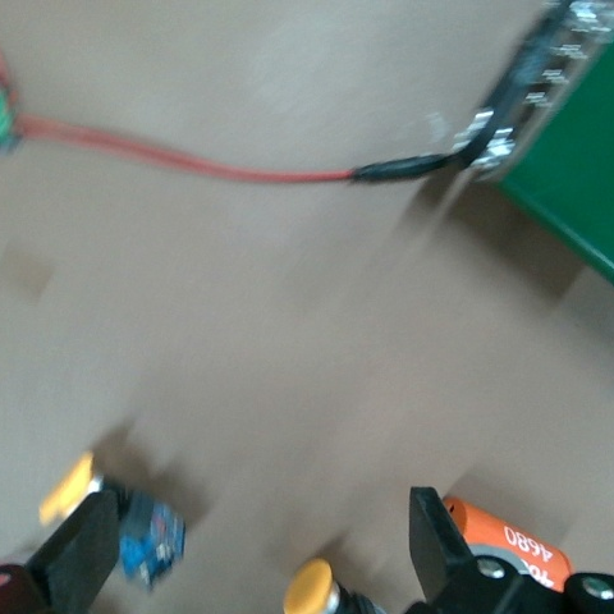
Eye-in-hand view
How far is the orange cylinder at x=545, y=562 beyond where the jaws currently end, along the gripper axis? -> 0.119 m
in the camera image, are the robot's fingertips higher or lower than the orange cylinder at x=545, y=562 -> higher
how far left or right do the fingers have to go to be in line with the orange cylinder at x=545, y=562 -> 0.157 m right
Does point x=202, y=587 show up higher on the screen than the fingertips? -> no
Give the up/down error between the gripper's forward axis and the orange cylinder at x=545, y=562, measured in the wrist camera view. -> 0.096 m down
